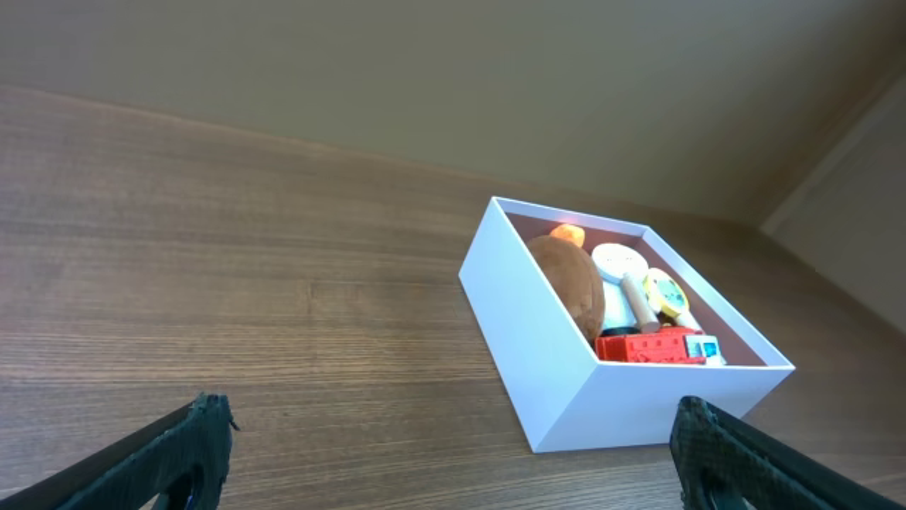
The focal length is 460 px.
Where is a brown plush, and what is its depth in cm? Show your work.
Location: (564, 261)
Opposite edges: (548, 236), (602, 322)
Apparent size = √((602 − 548)² + (322 − 236)²) = 102 px
Actual size ≈ 8.6 cm
Depth = focal length × actual size / apparent size = 460 × 8.6 / 102 = 38.8 cm
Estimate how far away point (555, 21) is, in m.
0.600
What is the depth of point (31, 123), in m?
0.422
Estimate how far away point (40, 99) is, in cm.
46.0
